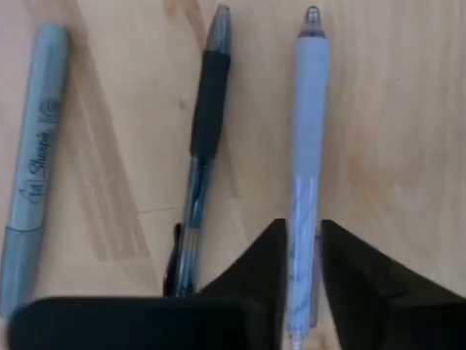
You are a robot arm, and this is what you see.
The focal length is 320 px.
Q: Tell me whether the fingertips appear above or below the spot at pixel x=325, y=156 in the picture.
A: below
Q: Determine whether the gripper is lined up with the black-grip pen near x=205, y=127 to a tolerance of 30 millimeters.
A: no
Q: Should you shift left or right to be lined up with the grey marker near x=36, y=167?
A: left
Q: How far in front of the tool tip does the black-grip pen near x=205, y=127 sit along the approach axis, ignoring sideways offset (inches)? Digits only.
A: 1
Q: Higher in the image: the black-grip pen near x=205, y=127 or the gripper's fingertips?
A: the black-grip pen near x=205, y=127
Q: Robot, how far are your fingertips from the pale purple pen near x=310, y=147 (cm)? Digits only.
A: 3
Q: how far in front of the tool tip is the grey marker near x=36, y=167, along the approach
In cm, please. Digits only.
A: 3
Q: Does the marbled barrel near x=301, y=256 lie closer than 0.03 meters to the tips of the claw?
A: yes
